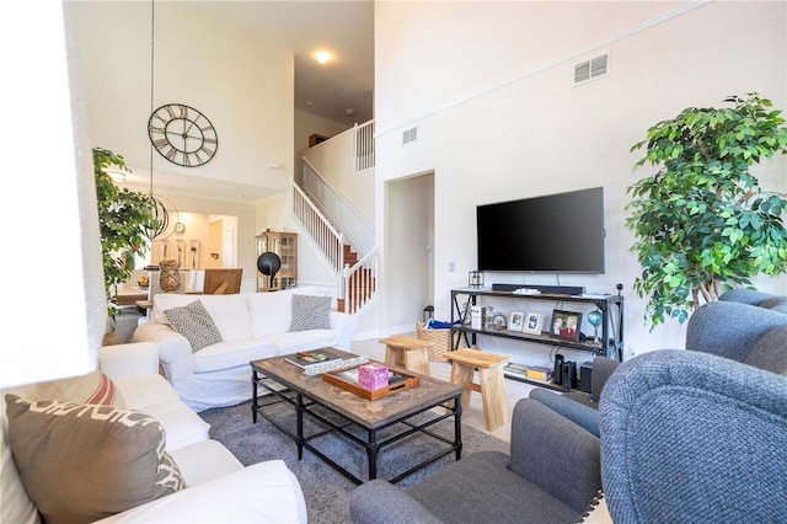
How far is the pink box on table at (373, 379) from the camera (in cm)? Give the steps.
Opposite edges: (357, 377), (389, 377)
Physical span: about 17.3 cm
Apparent span = 389 - 357 = 32 px
Focal length: about 360 px
Depth = focal length * physical span / apparent span = 360 * 17.3 / 32 = 194.6 cm
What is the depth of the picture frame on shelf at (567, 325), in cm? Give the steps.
Opposite edges: (551, 323), (580, 327)
Physical span: about 27.7 cm
Apparent span = sqrt((580 - 551)^2 + (327 - 323)^2) = 29 px
Depth = focal length * physical span / apparent span = 360 * 27.7 / 29 = 343.9 cm
